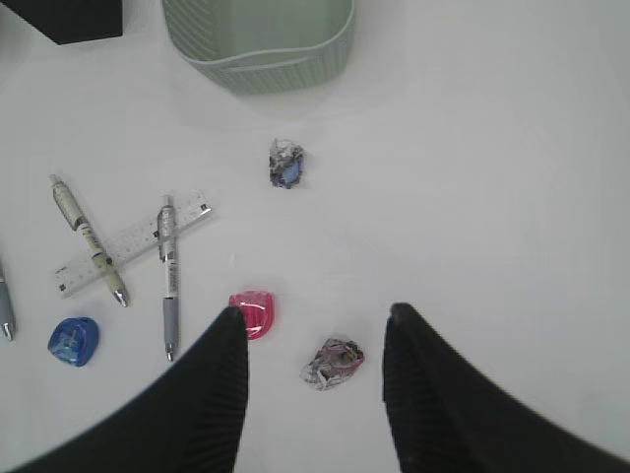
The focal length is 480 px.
z offset the spot at column 85, row 160 from the spot at column 397, row 424:
37 centimeters
z offset the spot at column 24, row 124 from the spot at column 376, row 338:
8 centimeters
Euclidean distance the spot at column 24, row 124 to the spot at column 85, row 160:
8 centimeters
distance from the spot at column 147, row 303 to the spot at column 376, row 338:
21 centimeters
